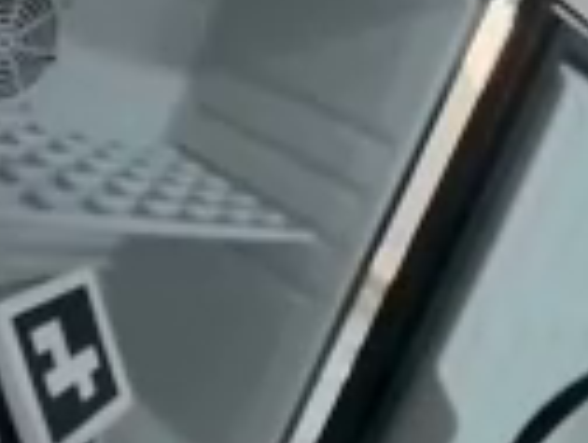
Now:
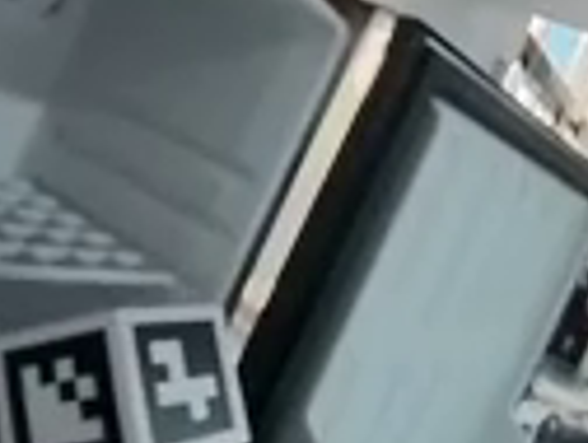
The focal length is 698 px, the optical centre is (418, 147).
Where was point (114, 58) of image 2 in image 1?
[252, 31]
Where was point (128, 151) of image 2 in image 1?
[269, 118]
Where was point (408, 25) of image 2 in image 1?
out of view
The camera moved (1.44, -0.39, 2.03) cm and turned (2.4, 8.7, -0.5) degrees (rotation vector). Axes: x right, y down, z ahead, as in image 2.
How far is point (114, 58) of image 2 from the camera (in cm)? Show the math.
Match in image 1: (252, 31)
Lens distortion: too large to triangulate
Depth ≈ 44.6 cm
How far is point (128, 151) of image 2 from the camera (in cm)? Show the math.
Match in image 1: (269, 118)
Lens distortion: too large to triangulate
Depth ≈ 43.1 cm
